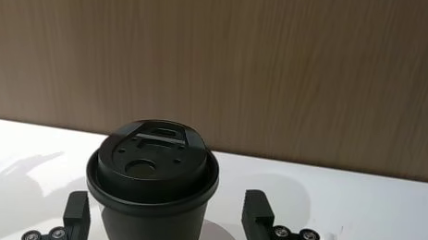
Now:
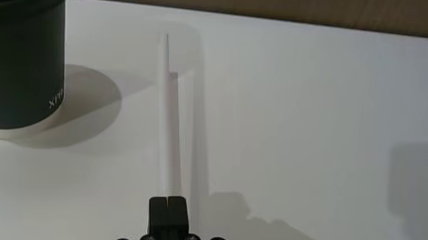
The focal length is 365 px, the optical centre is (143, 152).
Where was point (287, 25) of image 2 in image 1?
[394, 182]
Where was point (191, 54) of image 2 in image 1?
[302, 212]
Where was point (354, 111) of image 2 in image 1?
out of view
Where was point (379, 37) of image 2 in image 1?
out of view
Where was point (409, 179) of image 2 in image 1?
out of view
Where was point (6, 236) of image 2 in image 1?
out of view
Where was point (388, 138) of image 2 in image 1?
out of view
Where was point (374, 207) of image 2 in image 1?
out of view
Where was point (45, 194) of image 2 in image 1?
out of view
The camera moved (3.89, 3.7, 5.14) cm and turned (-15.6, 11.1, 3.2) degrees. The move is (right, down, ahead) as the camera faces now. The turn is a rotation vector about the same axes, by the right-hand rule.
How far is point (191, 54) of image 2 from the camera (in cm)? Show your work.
Same point in image 1: (302, 212)
Lens distortion: small
Without the rotation = (302, 212) rotated by (15.6, -11.1, -3.2) degrees = (223, 105)
Parallax in y = 105 - 54 = 51 px
Pixels from centre = 105 - 152 = -47 px
Depth = (focal length × move down - pixels from centre × move ahead) / parallax = (365 × 3.7 - (-47) × 5.14) / 51 = (1350.5 - (-241.58)) / 51 = 1592.08 / 51 = 31.2 cm
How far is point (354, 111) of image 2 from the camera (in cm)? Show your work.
Same point in image 1: out of view, so can't triangulate
Estimated depth ≈ 26.8 cm
